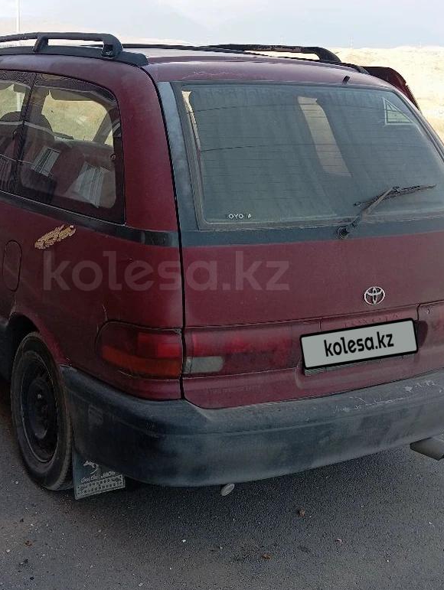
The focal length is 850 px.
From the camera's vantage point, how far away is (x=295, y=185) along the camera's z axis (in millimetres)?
3384

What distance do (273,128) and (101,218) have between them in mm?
795

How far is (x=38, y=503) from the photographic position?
3.89 metres

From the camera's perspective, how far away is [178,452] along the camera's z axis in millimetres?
3087

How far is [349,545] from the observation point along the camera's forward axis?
3.77m

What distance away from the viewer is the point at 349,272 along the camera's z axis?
11.0 feet

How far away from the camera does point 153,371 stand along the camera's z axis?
3.08 meters

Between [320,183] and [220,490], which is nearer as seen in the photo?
[320,183]

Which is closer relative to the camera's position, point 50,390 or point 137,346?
point 137,346

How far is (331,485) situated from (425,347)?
97 cm

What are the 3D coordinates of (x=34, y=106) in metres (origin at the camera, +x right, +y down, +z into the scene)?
(-0.89, -0.89, 3.98)

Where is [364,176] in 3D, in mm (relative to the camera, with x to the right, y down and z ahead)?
(596, -498, 3614)

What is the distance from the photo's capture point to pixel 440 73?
75.6 m

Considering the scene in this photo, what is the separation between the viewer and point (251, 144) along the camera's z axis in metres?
3.37

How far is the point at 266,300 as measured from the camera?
125 inches

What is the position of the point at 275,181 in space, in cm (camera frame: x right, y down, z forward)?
(21, -44, 335)

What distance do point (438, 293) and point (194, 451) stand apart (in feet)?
4.24

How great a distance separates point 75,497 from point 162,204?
1.47 m

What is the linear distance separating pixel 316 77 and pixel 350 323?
115cm

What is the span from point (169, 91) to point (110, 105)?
255mm

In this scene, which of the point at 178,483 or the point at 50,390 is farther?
the point at 50,390
